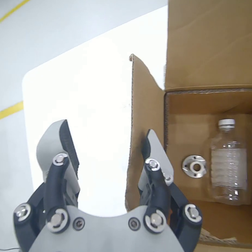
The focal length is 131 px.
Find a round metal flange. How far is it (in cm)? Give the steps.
Location: (194, 167)
Edge pixels: (194, 155), (194, 178)
Size in pixels = 178 - 155 = 23 px
Real size ≈ 5.5 cm
Depth = focal length * real size / size in pixels = 131 * 5.5 / 23 = 31.3 cm
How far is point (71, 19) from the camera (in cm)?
124.7
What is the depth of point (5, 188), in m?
1.339
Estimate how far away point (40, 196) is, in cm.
7.7
